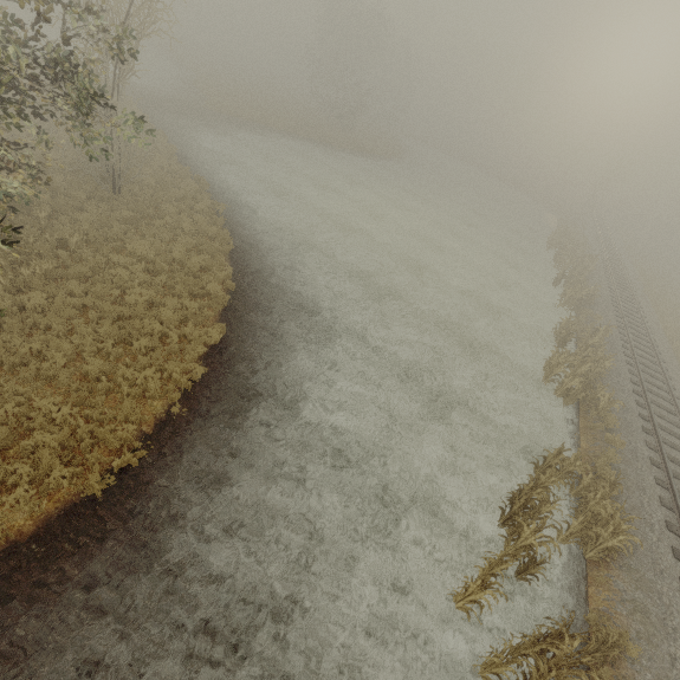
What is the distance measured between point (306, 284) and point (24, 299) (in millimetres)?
10159

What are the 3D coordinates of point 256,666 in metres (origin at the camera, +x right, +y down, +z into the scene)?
(-1.51, 5.84, 6.62)

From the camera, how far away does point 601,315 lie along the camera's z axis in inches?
997

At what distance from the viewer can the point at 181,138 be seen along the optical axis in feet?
88.1

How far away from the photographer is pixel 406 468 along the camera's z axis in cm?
1120

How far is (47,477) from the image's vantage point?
7.62 metres

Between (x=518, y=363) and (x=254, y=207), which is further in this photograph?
(x=254, y=207)

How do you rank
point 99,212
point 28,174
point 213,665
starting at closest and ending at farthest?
point 213,665, point 28,174, point 99,212

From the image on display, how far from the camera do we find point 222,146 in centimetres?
2885

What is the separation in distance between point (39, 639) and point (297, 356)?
360 inches

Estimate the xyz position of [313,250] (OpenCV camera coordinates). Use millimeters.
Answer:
(-1416, -4800, 20306)

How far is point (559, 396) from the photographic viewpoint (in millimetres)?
16629

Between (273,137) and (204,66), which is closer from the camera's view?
(273,137)

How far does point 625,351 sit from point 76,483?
2513cm

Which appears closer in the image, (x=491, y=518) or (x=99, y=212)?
(x=491, y=518)

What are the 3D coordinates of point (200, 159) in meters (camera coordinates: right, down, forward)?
(-9.26, -11.96, 25.04)

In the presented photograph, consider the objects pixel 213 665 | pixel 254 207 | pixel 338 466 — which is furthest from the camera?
pixel 254 207

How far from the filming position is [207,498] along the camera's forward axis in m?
8.49
